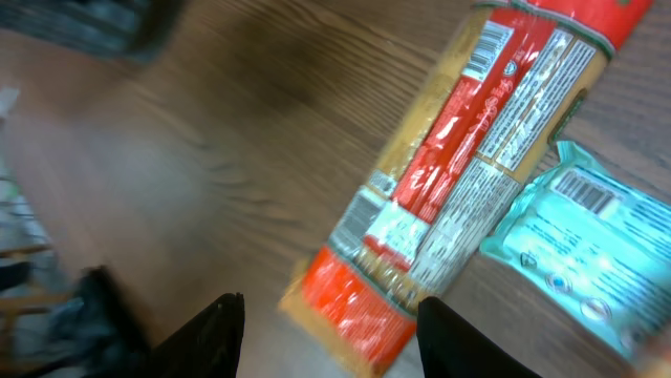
### Which sits further from the lens, the spot at pixel column 258, row 62 or the spot at pixel column 626, row 85?
the spot at pixel column 258, row 62

### Which sits further from the lens, the spot at pixel column 294, row 231 or the spot at pixel column 617, row 21?
the spot at pixel column 294, row 231

### Which sits further from the lens, the spot at pixel column 276, row 285 or the spot at pixel column 71, row 354?
the spot at pixel column 71, row 354

### How far is the spot at pixel column 258, row 62 located from the spot at pixel column 617, row 21?
~262 mm

### Estimate the distance that separates the spot at pixel column 294, row 231 and the spot at pixel column 233, row 110.
~136 mm

